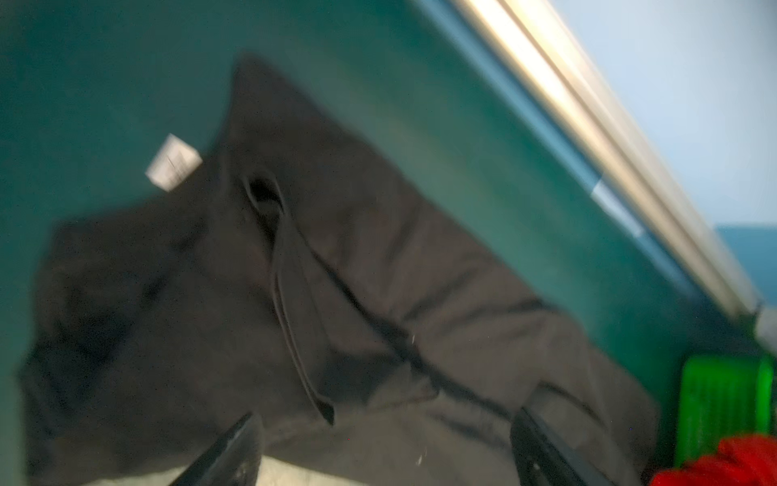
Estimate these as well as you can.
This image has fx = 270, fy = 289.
Relative to my gripper, is the white label at x=176, y=160 on the left or the right?
A) right
B) left

B

How far into the scene is the white label at x=176, y=160, counting from the camera?
A) 7.1 inches
B) 5.0 inches

A

up/down in my cam frame to face the white label at x=176, y=160
A) up
B) down

A

